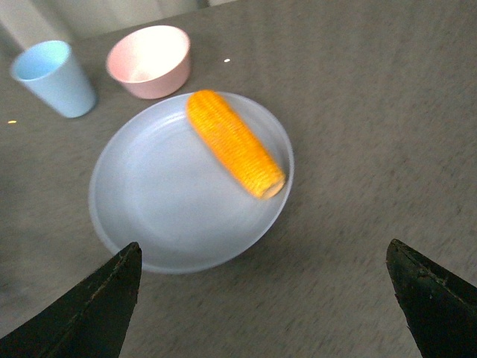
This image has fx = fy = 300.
**Please say which is closer to the gripper's fingertips: the pink bowl located at (150, 61) or the plate located at (162, 194).**
The plate

**Need to move the gripper away from the corn — which way sideways should it go?**
Right

**vertically in the picture, does the plate located at (162, 194) go down or up to reach the corn?**
Up

